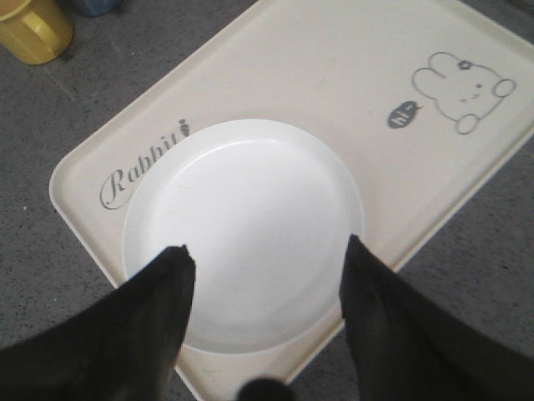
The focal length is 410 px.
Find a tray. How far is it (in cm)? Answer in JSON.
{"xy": [415, 89], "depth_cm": 35.6}
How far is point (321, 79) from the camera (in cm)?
37.2
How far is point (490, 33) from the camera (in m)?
0.36
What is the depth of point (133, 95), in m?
0.39
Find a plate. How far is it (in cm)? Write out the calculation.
Position in the image: (262, 202)
Endpoints: (174, 146), (319, 321)
Size in pixels = √((319 - 174)² + (321 - 146)²) = 227 px
True size ≈ 17.7 cm
Distance from the camera = focal length × true size / size in pixels = 410 × 17.7 / 227 = 32.0 cm
